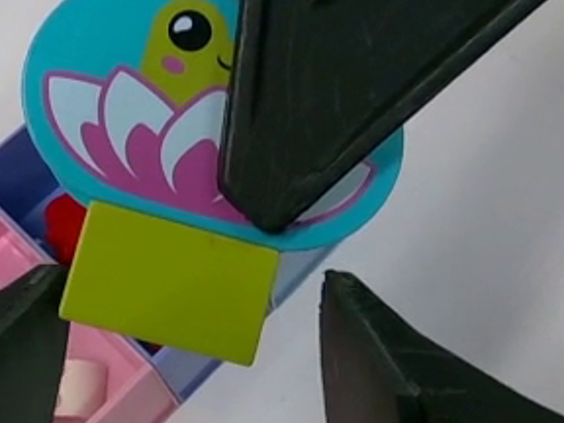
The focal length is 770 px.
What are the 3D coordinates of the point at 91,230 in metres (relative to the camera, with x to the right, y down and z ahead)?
(-0.030, 0.003, 0.118)

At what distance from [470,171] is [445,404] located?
0.419m

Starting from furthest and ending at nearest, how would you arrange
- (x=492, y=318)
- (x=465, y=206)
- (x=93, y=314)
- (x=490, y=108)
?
(x=490, y=108) → (x=465, y=206) → (x=492, y=318) → (x=93, y=314)

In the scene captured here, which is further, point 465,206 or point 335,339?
point 465,206

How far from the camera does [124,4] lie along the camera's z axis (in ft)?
0.400

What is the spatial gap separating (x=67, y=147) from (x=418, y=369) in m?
0.062

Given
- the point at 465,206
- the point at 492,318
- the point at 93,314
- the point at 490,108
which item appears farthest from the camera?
the point at 490,108

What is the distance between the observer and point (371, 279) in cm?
45.8

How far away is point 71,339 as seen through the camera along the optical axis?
17.63 inches

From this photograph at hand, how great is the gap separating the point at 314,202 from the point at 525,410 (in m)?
0.048

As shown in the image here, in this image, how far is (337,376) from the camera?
4.86 inches

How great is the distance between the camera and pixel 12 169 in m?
0.452

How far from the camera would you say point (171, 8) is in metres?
0.123

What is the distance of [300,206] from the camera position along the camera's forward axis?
0.119 meters

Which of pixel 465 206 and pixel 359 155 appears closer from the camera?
pixel 359 155

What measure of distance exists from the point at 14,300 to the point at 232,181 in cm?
4.0

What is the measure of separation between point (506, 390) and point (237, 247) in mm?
47

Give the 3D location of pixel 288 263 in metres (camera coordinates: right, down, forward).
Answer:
(0.003, 0.029, 0.429)

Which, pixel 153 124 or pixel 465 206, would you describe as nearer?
pixel 153 124

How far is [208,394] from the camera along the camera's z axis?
431mm

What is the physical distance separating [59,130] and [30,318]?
0.101ft

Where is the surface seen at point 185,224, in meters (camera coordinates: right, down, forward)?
(-0.015, 0.002, 0.121)

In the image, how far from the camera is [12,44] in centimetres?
56.6
